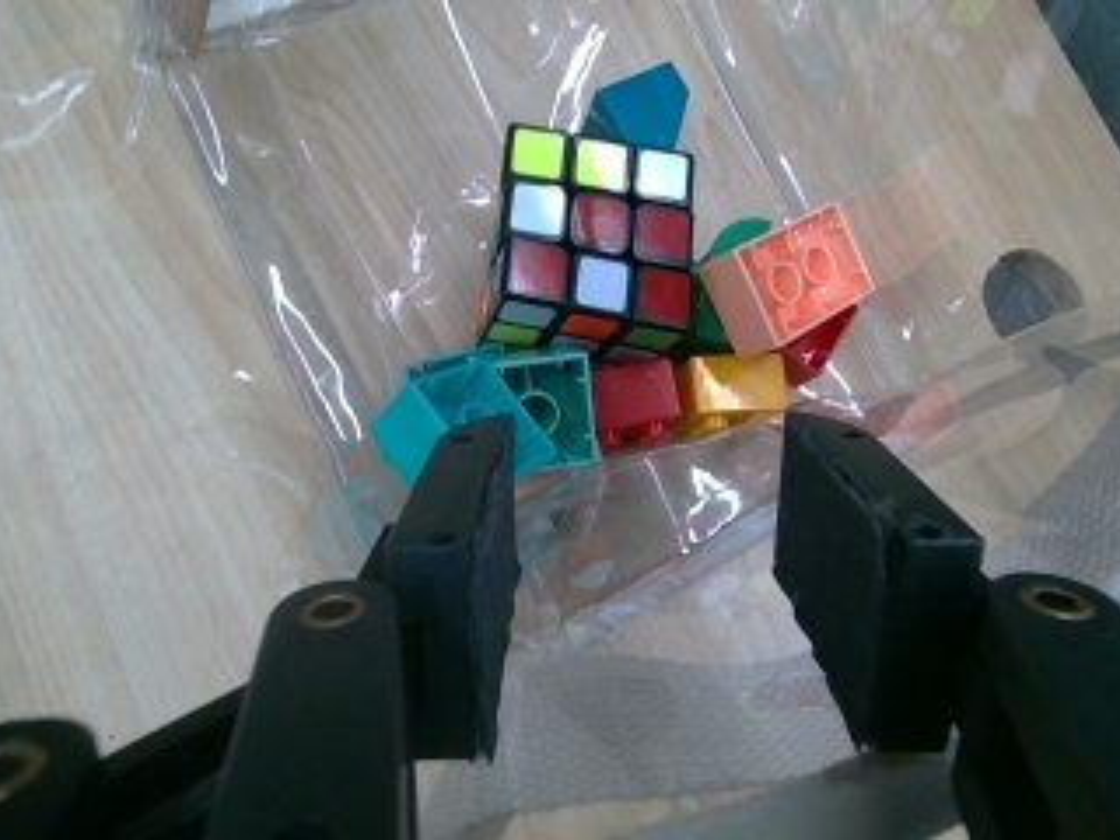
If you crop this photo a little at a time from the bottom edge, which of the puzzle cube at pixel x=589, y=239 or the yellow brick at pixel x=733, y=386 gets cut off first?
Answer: the yellow brick
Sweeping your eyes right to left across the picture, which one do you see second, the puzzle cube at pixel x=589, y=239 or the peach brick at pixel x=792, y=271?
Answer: the puzzle cube
